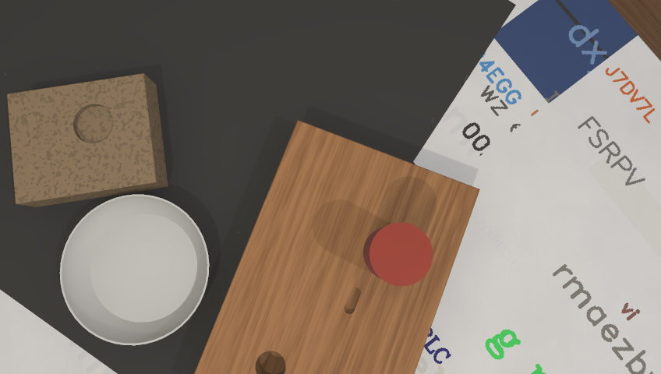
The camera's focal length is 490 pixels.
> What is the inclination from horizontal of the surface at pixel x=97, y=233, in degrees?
roughly 48°
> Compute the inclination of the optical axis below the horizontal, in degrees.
roughly 83°
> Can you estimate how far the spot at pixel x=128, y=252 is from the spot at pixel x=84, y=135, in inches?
roughly 3 inches
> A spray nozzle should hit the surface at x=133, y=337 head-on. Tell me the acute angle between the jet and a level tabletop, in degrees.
roughly 30°
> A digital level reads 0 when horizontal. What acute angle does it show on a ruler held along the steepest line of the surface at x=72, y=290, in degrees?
roughly 59°
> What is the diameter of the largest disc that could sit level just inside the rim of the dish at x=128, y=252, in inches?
roughly 3 inches
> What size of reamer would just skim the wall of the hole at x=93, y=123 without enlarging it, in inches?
roughly 1 inch
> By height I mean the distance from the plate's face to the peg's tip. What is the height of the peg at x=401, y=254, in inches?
roughly 2 inches
